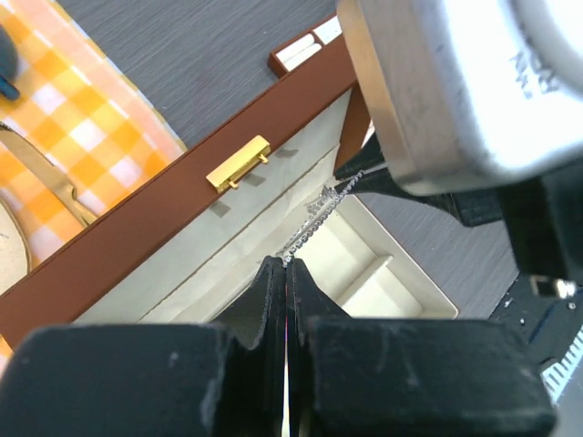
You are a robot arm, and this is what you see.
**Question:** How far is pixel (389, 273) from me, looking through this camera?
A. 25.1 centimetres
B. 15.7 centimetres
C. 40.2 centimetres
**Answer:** C.

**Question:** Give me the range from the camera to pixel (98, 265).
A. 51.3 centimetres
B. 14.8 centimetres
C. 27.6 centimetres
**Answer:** B.

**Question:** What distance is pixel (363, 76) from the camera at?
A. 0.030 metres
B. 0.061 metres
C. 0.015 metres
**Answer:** B.

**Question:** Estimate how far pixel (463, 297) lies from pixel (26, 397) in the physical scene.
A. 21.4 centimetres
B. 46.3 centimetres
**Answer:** B.

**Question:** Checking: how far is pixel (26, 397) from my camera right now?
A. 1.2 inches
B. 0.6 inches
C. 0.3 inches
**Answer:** A.

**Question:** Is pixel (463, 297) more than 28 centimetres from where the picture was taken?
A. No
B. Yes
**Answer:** B.

